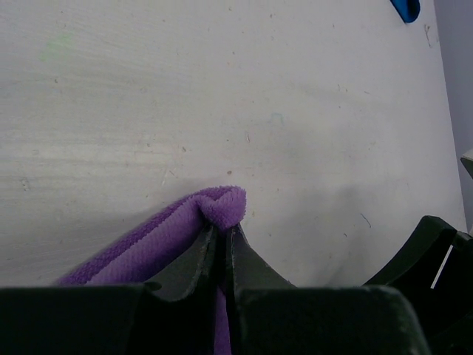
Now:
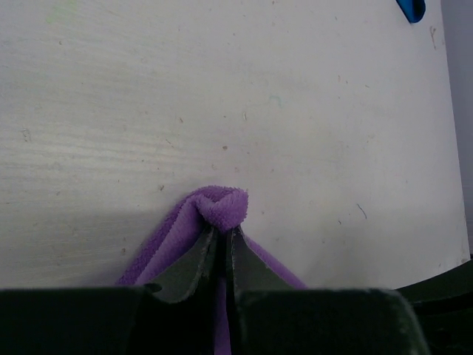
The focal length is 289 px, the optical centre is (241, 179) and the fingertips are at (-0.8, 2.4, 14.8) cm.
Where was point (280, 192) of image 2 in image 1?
[286, 210]
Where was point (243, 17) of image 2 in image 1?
[242, 34]
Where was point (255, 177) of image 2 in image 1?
[260, 198]
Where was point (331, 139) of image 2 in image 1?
[333, 151]
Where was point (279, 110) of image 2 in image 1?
[282, 127]
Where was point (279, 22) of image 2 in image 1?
[278, 35]
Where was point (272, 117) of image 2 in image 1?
[275, 135]
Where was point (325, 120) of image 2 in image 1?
[327, 131]
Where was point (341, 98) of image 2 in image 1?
[342, 108]
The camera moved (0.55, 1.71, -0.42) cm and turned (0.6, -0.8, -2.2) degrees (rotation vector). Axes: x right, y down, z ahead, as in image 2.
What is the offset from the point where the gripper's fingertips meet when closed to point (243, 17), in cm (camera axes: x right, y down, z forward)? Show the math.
Match in image 1: (242, 34)
Lens distortion: small
Corrected for the turn = (242, 34) rotated by (-0.6, 0.8, 2.2) degrees = (251, 38)
Shift in y = 38 - 17 = 21 px
Pixels from centre = 38 - 179 = -141 px
Depth = (focal length · move down - pixels from centre · move ahead) / shift = (289 · 1.71 - (-141) · (-0.42)) / 21 = (494.19 - 59.22) / 21 = 434.97 / 21 = 20.7 cm
Right of the camera ≈ 0.2 cm
Down from the camera ≈ -11.8 cm
From the fingertips = (right, down, depth) - fingertips = (0.2, -11.8, 20.7) - (-0.8, 2.4, 14.8) = (1.0, -14.2, 5.9) cm
Would closing now pinch that exact spot? no
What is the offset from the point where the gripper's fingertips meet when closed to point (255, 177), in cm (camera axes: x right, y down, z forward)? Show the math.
Match in image 1: (260, 198)
Lens distortion: small
Corrected for the turn = (260, 198) rotated by (-0.6, 0.8, 2.2) degrees = (263, 202)
Shift in y = 202 - 177 = 25 px
Pixels from centre = 202 - 179 = 23 px
Depth = (focal length · move down - pixels from centre · move ahead) / shift = (289 · 1.71 - 23 · (-0.42)) / 25 = (494.19 - (-9.66)) / 25 = 503.85 / 25 = 20.2 cm
Right of the camera = (x - centre x) · depth / focal length = (255 - 241) · 20.2 / 289 = 1.0 cm
Down from the camera = (y - centre y) · depth / focal length = (177 - 179) · 20.2 / 289 = -0.1 cm
From the fingertips = (right, down, depth) - fingertips = (1.0, -0.1, 20.2) - (-0.8, 2.4, 14.8) = (1.8, -2.5, 5.4) cm
Would closing now pinch that exact spot? no
